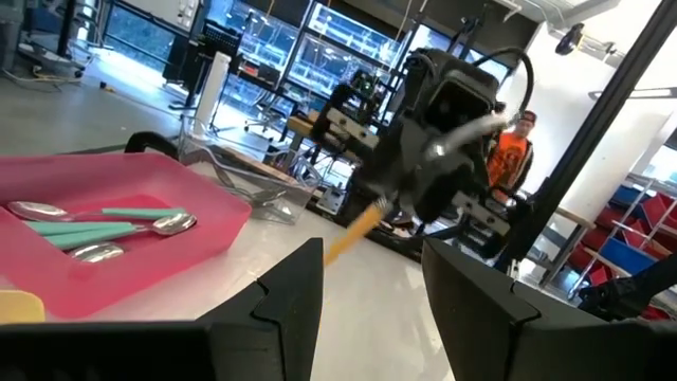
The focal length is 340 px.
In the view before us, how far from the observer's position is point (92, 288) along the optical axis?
28.9 centimetres

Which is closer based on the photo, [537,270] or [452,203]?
[452,203]

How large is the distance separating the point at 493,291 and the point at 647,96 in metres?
4.521

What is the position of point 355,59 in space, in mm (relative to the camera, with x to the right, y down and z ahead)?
(175, -1687, 4305)

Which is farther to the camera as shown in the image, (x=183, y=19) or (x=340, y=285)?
(x=183, y=19)

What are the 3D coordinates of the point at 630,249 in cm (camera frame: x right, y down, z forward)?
(272.8, 52.2, 320.1)

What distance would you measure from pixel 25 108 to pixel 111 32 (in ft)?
7.199

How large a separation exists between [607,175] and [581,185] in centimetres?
27.2

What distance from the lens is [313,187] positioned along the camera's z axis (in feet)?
2.388

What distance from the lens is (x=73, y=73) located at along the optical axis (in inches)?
130.07

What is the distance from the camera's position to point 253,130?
3.815 meters

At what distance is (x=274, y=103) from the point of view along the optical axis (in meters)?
3.852

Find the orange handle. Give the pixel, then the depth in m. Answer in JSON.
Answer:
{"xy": [354, 229], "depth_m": 0.224}

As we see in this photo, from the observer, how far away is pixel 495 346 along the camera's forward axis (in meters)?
0.065

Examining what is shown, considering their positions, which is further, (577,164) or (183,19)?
(183,19)

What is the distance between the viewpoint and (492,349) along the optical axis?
66mm

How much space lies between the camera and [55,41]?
335.7 centimetres

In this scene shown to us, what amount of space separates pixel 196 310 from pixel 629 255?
404.7 centimetres
